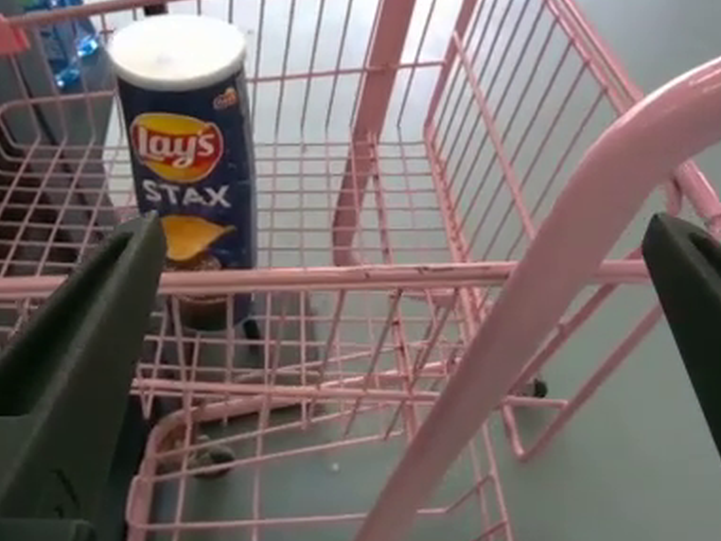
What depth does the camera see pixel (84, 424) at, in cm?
The depth of pixel (84, 424) is 9 centimetres.
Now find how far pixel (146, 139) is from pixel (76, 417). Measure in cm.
Going straight from pixel (76, 417) to pixel (146, 139) covers 26 centimetres.
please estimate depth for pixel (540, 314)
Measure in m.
The estimated depth of pixel (540, 314) from the camera is 0.25 metres.
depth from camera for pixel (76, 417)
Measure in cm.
In this image, the depth of pixel (76, 417) is roughly 9 centimetres.
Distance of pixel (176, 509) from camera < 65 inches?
yes
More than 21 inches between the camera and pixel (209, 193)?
no
